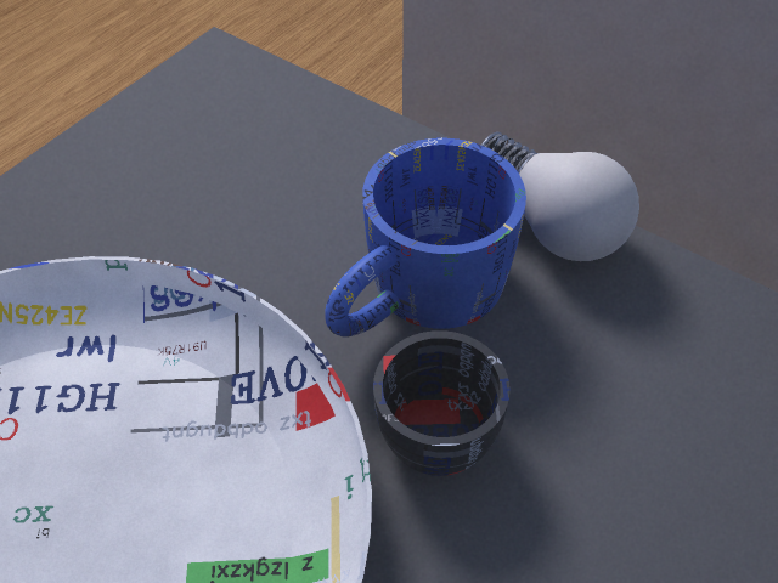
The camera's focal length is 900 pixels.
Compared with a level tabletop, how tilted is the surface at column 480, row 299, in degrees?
84

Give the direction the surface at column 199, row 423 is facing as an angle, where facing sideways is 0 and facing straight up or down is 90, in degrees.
90

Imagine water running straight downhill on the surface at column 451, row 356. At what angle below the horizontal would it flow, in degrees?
86

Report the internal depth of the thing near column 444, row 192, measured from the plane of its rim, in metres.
0.06

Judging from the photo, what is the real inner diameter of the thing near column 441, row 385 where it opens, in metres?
0.05

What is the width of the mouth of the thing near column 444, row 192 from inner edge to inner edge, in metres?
0.06

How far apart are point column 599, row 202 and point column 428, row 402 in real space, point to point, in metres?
0.12

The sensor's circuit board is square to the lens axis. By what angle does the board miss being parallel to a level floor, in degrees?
39

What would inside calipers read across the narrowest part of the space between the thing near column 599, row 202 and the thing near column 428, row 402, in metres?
0.08

